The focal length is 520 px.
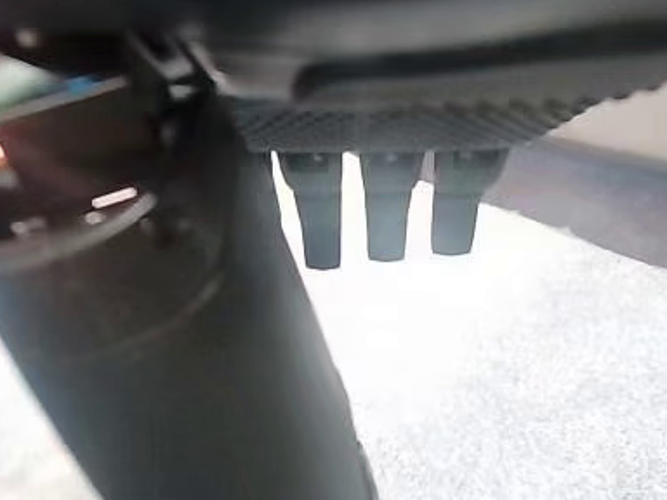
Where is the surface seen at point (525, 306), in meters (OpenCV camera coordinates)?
(0.265, 0.078, 0.714)

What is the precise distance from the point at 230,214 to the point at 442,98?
2.8 cm

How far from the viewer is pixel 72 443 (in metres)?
0.066

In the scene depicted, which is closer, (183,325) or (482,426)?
(183,325)

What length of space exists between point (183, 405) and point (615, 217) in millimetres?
834

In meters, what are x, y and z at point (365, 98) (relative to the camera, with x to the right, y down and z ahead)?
(0.004, -0.017, 0.060)

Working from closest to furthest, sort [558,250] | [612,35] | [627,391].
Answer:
1. [612,35]
2. [627,391]
3. [558,250]

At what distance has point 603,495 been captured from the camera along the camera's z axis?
0.487 meters

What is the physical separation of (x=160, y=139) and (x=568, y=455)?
0.587 m

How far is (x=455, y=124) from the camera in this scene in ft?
0.227

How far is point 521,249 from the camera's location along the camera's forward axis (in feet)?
2.653

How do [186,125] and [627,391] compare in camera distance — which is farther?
[627,391]

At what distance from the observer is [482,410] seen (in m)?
0.617

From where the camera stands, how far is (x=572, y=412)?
567 millimetres

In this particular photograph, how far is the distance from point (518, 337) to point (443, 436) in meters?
0.170

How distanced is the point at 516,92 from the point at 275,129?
29 mm

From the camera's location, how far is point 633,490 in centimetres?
48.0

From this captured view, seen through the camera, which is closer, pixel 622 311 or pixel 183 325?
pixel 183 325

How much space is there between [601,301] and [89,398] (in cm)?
71.3

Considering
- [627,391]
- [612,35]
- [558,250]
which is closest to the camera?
[612,35]

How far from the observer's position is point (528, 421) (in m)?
0.581

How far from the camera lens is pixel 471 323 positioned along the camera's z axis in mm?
734

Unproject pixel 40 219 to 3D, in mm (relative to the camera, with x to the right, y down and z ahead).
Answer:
(-34, -3, 63)
